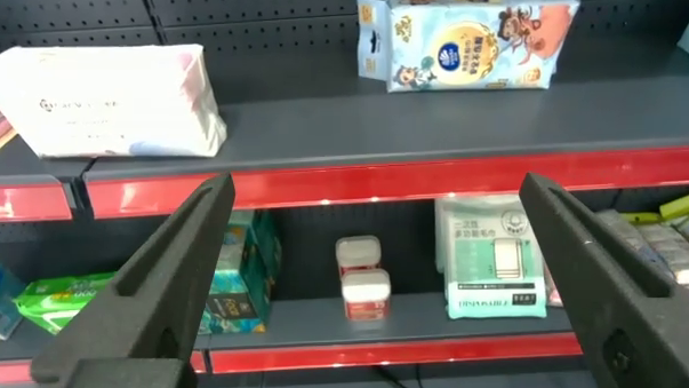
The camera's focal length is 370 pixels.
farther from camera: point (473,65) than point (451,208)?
No

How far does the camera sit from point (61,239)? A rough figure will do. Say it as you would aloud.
Ninety-two centimetres

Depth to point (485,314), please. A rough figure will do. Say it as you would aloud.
Sixty-eight centimetres

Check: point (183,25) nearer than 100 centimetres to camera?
Yes

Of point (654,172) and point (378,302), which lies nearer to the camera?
Point (654,172)

